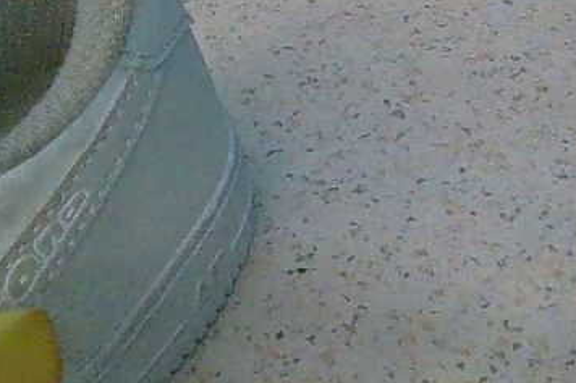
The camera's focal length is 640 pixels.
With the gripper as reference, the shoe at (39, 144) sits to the left.
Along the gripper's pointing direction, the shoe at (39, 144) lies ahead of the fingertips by 2.4cm.
